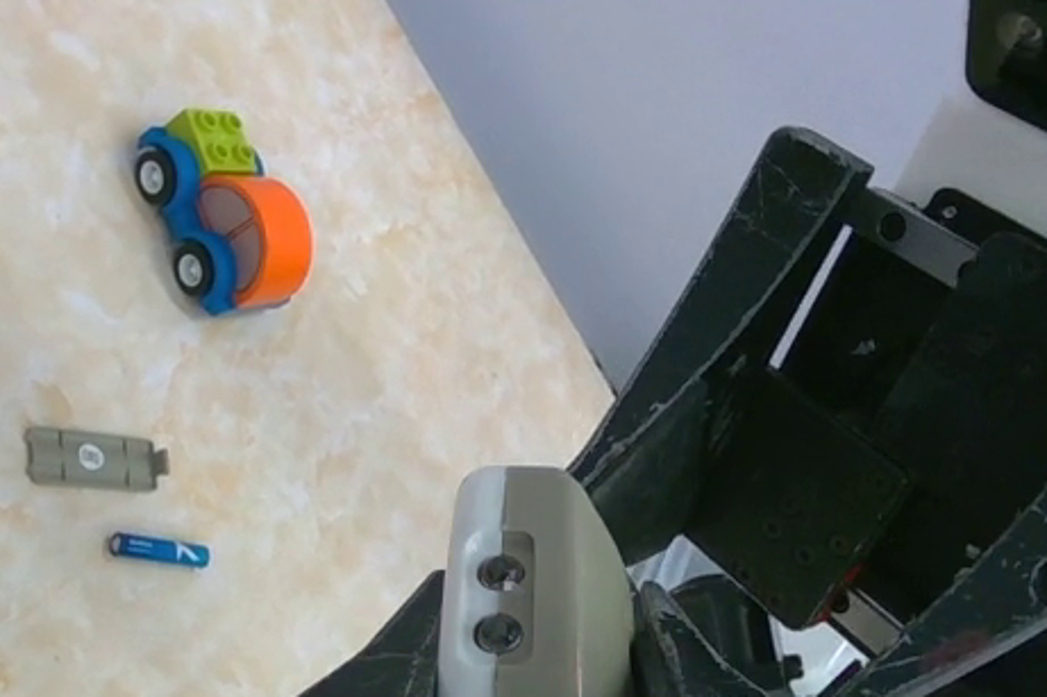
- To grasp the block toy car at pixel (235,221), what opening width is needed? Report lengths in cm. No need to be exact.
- About 6 centimetres.
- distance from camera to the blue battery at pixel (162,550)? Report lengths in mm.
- About 424 millimetres.
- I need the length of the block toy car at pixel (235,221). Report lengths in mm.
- About 99 millimetres.
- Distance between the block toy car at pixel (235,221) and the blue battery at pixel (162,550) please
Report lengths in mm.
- About 161 millimetres.
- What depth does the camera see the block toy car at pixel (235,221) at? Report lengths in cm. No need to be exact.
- About 47 centimetres.
